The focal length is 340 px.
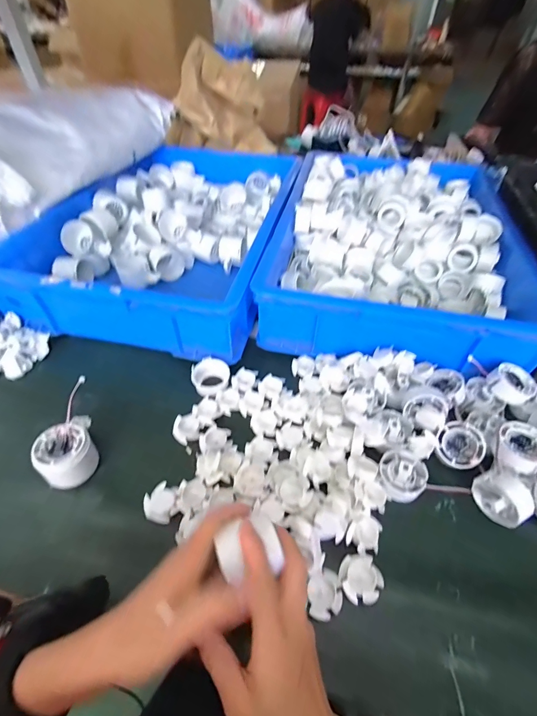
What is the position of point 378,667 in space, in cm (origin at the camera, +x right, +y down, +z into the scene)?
(9.5, 26.7, 29.0)

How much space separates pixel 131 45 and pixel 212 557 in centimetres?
188.9

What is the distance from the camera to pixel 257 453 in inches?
16.92

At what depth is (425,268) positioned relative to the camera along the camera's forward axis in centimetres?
61.2

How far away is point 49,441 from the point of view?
389 millimetres

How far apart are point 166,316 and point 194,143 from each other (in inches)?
28.92

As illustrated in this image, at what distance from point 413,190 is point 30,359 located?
2.667 feet

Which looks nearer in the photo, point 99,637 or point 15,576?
point 99,637

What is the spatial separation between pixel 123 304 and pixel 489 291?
560 mm

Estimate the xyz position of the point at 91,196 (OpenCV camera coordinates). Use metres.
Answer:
(-0.355, -0.325, 0.689)

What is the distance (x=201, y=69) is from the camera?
81.8 centimetres

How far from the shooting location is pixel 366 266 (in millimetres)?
579

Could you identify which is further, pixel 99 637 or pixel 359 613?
pixel 359 613

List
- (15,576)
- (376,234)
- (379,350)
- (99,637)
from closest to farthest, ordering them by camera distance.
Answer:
(99,637)
(15,576)
(379,350)
(376,234)

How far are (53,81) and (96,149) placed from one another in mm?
817

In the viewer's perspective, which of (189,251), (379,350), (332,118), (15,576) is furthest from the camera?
(332,118)

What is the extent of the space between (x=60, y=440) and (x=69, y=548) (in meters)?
0.116

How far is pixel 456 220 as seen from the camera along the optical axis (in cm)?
60.1

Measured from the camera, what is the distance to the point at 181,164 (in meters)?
0.855

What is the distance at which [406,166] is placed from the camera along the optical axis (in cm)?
77.6

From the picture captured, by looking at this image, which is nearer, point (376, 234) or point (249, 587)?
point (249, 587)

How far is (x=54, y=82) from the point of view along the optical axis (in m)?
1.167

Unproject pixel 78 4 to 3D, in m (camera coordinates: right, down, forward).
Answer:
(-0.693, -1.290, 1.254)
